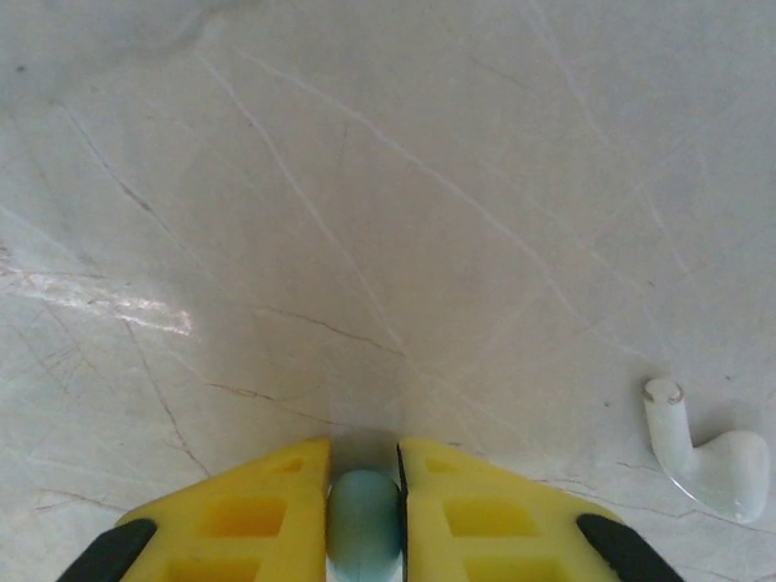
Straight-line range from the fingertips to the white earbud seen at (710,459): 7 cm.
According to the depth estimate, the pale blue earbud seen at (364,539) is 8 cm from the camera.
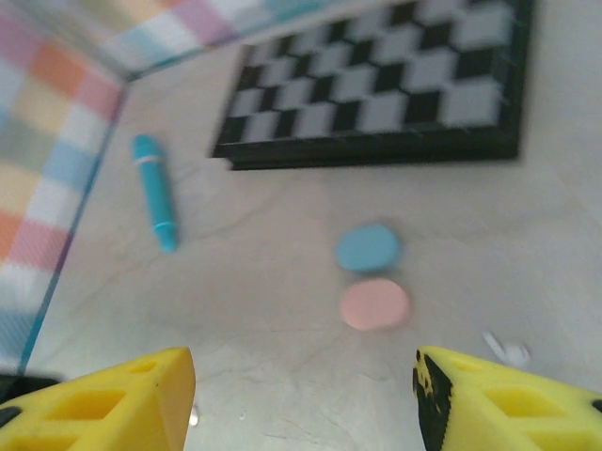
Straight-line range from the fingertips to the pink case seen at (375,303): 24 cm.
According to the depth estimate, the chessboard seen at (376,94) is 37 cm from the camera.
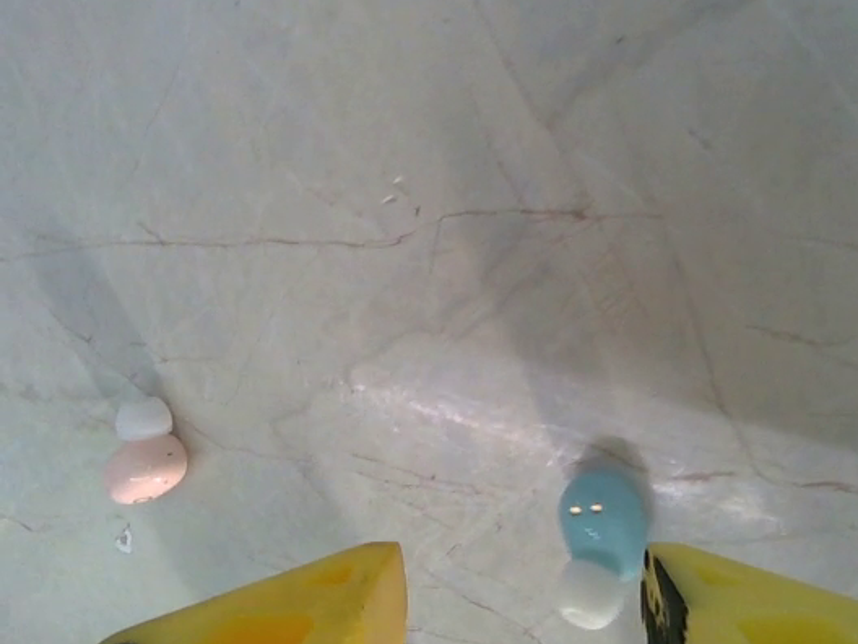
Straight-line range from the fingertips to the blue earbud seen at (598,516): 3 cm.
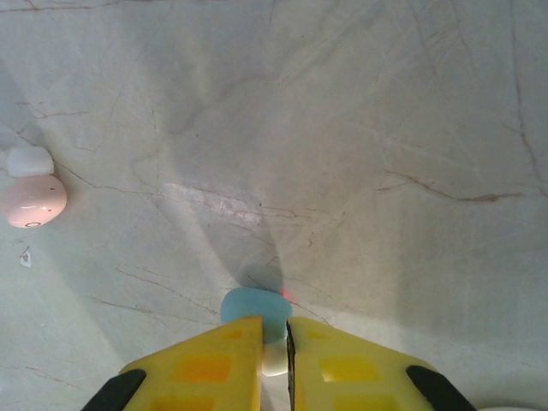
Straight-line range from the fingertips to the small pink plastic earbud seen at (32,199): 8 cm.
